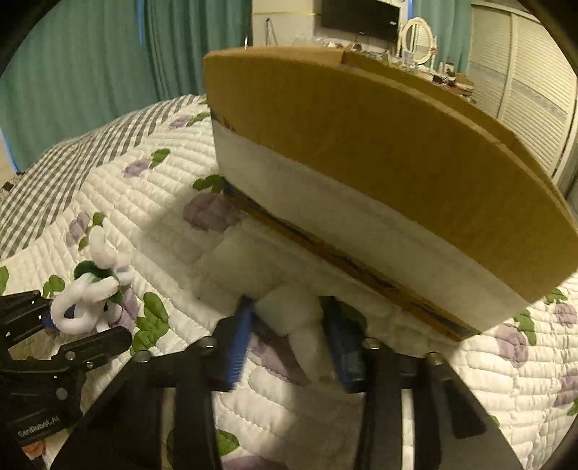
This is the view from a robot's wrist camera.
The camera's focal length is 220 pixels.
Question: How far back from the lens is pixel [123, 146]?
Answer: 0.246 m

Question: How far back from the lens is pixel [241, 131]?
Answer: 0.100 m

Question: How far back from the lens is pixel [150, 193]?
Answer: 0.180 m

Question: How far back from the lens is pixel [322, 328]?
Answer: 0.102 m

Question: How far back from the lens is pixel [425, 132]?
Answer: 0.054 m

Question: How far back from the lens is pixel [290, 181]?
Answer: 0.103 m

